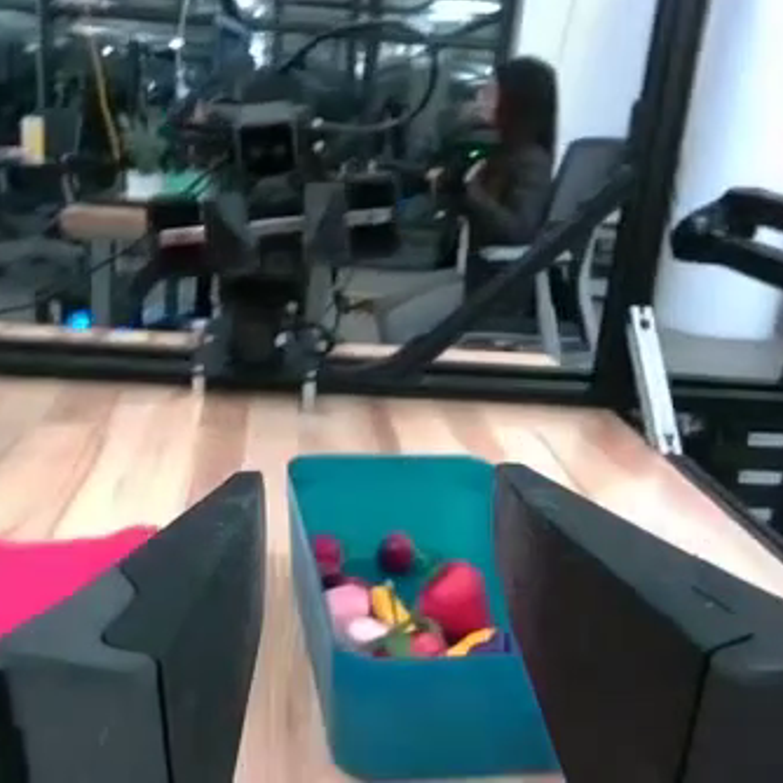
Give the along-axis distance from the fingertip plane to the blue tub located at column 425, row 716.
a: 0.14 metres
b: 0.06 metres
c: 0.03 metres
a: 0.14 metres
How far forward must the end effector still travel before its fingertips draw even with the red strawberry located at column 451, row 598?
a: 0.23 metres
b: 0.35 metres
a: 0.23 metres
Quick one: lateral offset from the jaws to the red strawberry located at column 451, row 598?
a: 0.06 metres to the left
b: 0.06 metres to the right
b: 0.06 metres to the right
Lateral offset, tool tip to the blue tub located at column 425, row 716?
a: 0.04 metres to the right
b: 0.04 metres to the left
a: 0.04 metres to the right
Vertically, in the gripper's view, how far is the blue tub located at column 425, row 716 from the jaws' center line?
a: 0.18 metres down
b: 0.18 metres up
a: 0.18 metres down
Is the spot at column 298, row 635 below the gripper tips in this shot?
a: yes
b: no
a: yes
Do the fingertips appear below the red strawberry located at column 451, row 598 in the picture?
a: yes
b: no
b: no
